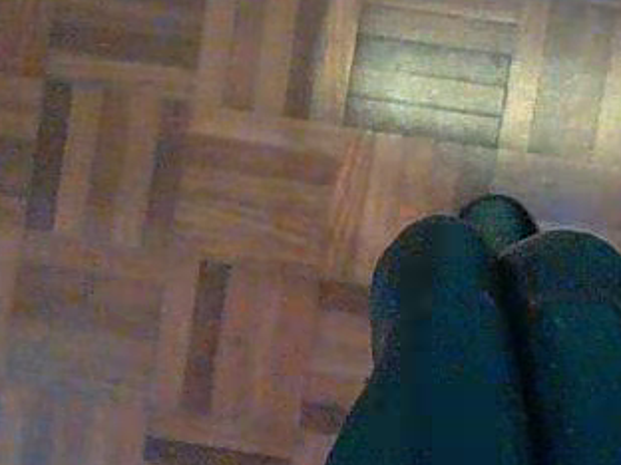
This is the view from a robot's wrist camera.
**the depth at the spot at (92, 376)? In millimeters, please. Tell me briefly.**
Close to 695 mm.

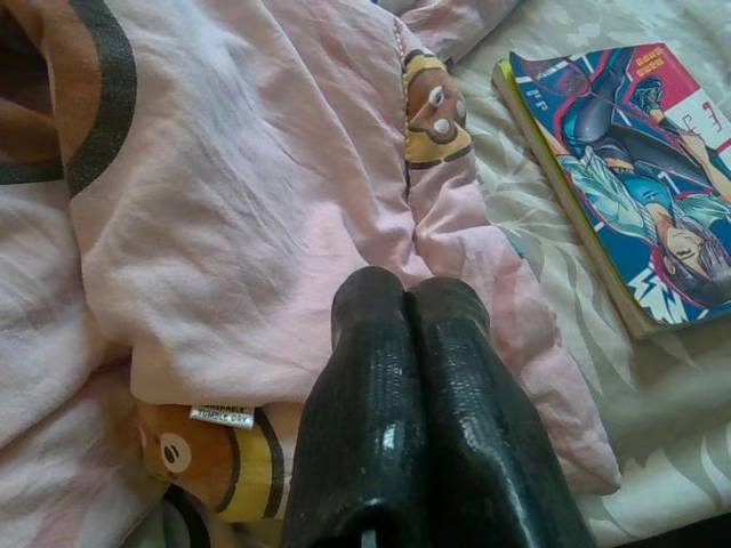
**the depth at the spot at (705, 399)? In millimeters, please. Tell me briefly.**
Close to 255 mm.

